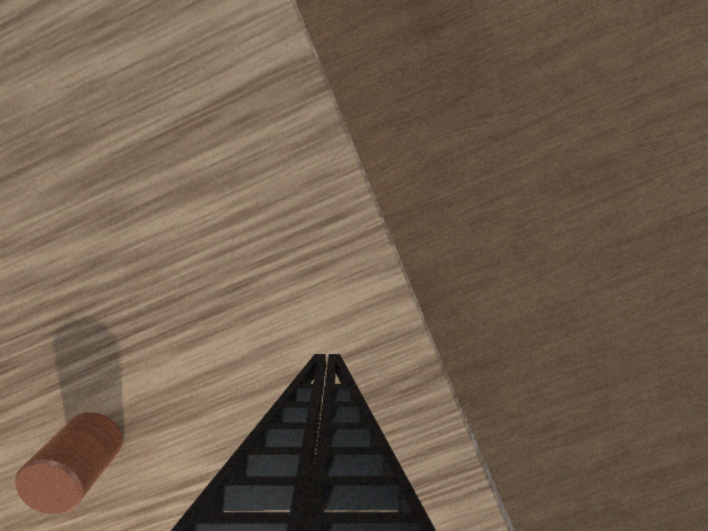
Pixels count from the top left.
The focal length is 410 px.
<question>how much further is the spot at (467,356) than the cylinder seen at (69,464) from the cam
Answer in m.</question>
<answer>Just about 0.753 m.</answer>
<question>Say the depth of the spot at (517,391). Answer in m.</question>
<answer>Looks like 0.981 m.</answer>
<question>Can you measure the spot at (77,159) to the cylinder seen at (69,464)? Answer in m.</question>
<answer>Roughly 0.149 m.</answer>
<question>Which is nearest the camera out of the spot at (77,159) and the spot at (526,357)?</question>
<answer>the spot at (77,159)</answer>
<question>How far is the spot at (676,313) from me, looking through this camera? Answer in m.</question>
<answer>Roughly 0.931 m.</answer>
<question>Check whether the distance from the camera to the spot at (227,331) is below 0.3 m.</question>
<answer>Yep.</answer>
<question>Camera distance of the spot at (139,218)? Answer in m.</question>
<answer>It's roughly 0.208 m from the lens.</answer>
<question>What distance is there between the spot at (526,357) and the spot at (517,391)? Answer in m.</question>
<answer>roughly 0.088 m</answer>
